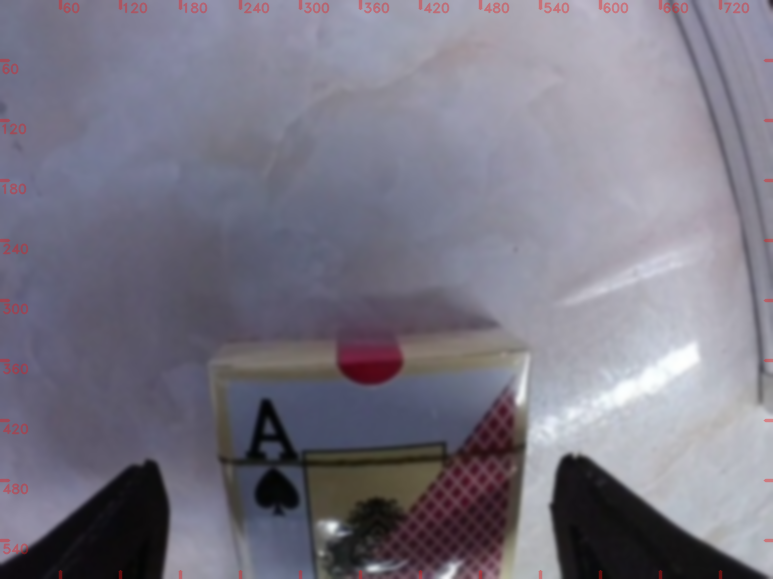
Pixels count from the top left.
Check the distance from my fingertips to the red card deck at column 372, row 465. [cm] 0.7
